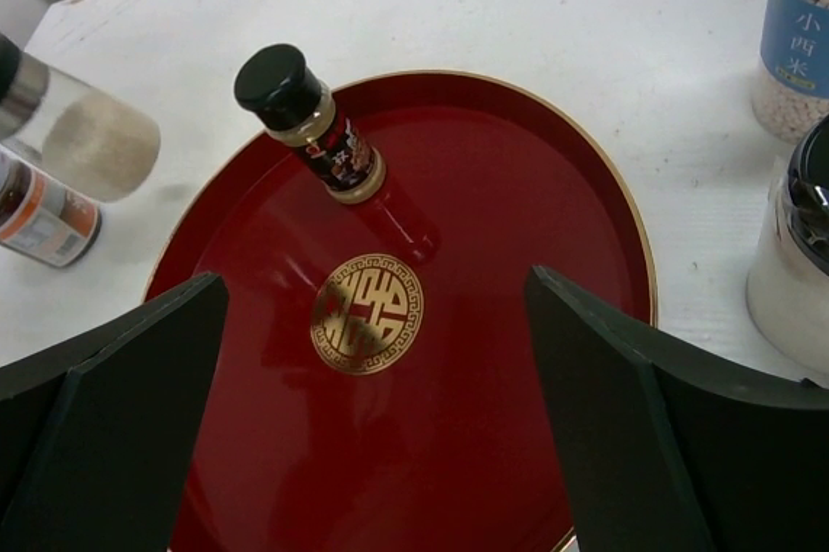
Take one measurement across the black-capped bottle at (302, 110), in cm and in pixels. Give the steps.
Physical size ≈ 10.9 cm
Edges: (250, 58), (379, 188)
Size in pixels = √((379 − 250)² + (188 − 58)²) = 183 px
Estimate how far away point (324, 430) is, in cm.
29.7
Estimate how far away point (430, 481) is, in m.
0.263
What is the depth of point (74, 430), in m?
0.080
